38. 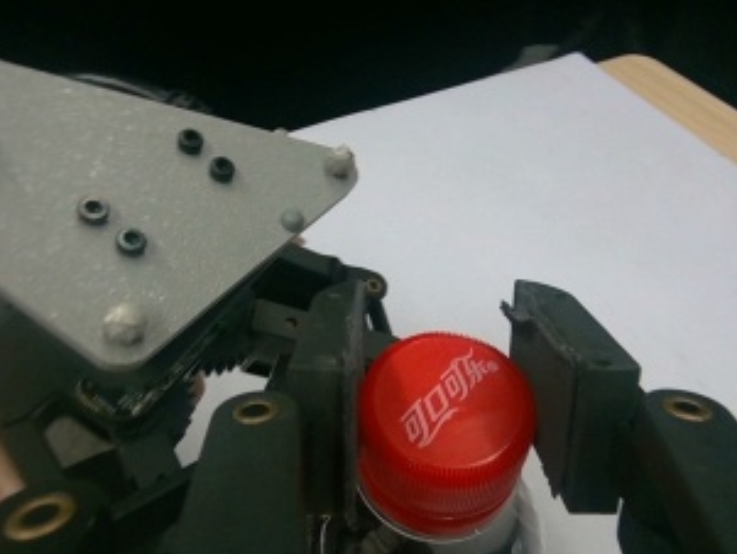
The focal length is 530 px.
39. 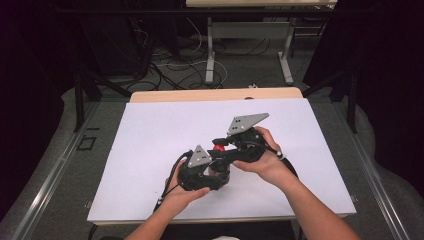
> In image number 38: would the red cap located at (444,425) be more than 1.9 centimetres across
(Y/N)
Y
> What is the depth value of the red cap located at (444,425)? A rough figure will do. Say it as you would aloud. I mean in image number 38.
Nine centimetres
